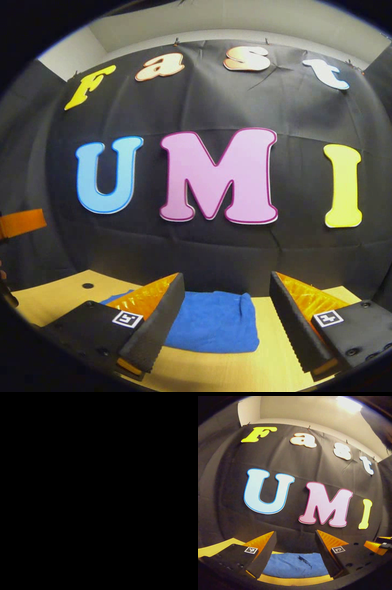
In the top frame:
<question>In this image, which is closer: the spot at (x=294, y=196) or the spot at (x=172, y=201)?</question>
<answer>The spot at (x=294, y=196).</answer>
<question>Between the spot at (x=156, y=80) and the spot at (x=200, y=129), how far is it (centimetres)? A rough figure will do.</question>
<answer>Around 40 centimeters.</answer>
<question>What is the Euclidean distance between the spot at (x=294, y=196) and the spot at (x=124, y=177) (centimetres)? A rough figure will do.</question>
<answer>Around 53 centimeters.</answer>
<question>ok so the spot at (x=156, y=80) and the spot at (x=200, y=129), which one is further away from the camera in this shot</question>
<answer>The spot at (x=156, y=80).</answer>
<question>How far off is the spot at (x=333, y=131) from whoever took this picture (centimetres)? A rough figure will do.</question>
<answer>Around 41 centimeters.</answer>
<question>How far into the scene is the spot at (x=124, y=177), counting from the camera (centimetres)? A rough figure will do.</question>
<answer>Around 55 centimeters.</answer>
<question>The spot at (x=198, y=285) is how far from the camera (centimetres)? A rough figure will do.</question>
<answer>Around 52 centimeters.</answer>
<question>Measure the straight-line distance from the spot at (x=172, y=201) to the spot at (x=198, y=285). Report lengths in centimetres. A rough figure will do.</question>
<answer>Around 33 centimeters.</answer>
